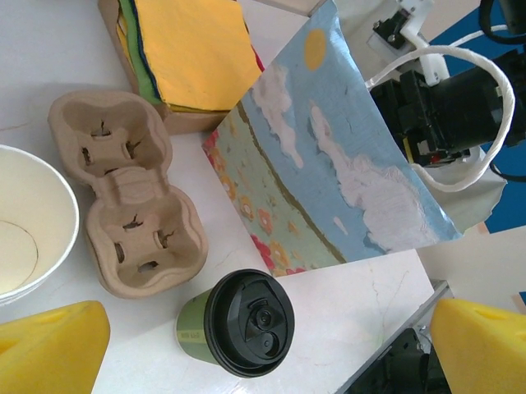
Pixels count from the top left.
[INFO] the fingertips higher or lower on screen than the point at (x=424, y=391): higher
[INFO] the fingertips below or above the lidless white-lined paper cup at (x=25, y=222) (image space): below
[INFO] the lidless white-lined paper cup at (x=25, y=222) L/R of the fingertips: left
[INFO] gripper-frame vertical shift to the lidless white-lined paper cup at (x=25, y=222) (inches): down: 2.2
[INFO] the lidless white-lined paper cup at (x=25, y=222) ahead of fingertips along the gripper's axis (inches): 5.8
